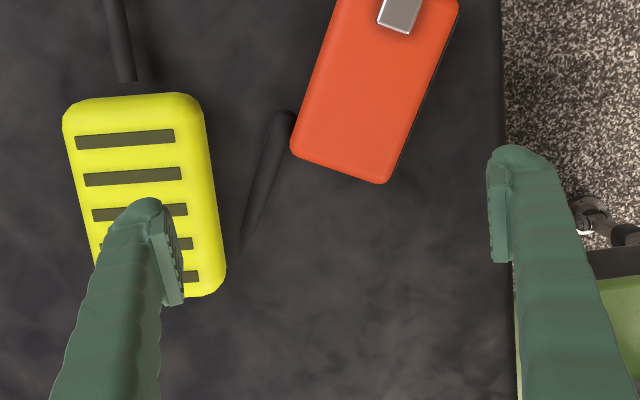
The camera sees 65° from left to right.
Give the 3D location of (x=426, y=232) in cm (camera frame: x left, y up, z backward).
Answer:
(-8.8, -2.7, -41.7)

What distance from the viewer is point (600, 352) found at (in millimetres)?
95

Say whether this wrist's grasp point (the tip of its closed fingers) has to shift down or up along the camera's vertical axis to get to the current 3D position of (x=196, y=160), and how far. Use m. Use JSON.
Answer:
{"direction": "up", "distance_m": 0.034}

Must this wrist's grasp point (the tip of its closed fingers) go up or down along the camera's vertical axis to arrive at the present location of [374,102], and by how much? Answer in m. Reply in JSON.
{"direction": "up", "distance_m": 0.074}

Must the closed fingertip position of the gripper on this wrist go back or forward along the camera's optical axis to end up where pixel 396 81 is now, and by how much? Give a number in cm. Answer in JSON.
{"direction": "forward", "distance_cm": 11.1}

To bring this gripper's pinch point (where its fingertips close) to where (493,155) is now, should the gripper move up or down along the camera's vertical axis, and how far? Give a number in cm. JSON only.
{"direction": "up", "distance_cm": 2.5}

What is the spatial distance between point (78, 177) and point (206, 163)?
9.1 centimetres

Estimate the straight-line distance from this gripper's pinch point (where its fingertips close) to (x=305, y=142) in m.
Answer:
0.14

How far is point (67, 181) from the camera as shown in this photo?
40.7cm

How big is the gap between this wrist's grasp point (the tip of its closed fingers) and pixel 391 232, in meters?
0.19

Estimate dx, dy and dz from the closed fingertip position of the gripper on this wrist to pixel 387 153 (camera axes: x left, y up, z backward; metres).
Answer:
(-0.044, 0.039, -0.127)

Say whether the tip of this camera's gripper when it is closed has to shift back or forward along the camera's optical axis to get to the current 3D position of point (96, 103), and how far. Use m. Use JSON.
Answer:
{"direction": "forward", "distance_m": 0.119}

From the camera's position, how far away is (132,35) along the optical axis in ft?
1.22

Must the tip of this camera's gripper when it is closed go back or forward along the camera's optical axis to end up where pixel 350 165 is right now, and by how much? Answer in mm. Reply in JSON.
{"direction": "forward", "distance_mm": 131}

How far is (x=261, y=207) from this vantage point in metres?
0.41

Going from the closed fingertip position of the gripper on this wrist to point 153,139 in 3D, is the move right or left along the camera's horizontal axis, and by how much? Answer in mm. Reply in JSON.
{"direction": "left", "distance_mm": 120}

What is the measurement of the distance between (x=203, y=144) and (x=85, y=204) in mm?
97

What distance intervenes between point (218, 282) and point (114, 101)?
0.15 m

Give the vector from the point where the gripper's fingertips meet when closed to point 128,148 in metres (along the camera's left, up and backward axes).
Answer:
(0.139, 0.042, -0.118)

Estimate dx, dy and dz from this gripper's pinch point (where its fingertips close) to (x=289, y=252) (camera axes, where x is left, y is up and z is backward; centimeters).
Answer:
(3.0, -3.8, -19.1)
